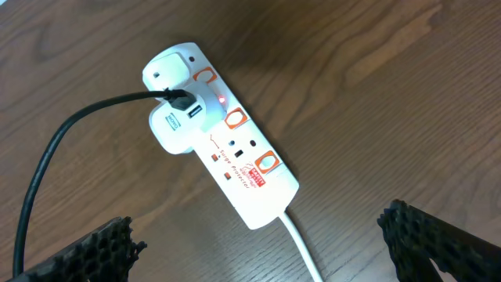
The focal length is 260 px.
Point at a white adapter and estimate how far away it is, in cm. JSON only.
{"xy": [211, 128], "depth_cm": 23.8}
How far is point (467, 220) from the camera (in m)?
0.248
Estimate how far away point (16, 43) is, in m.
0.322
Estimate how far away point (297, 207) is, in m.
0.269
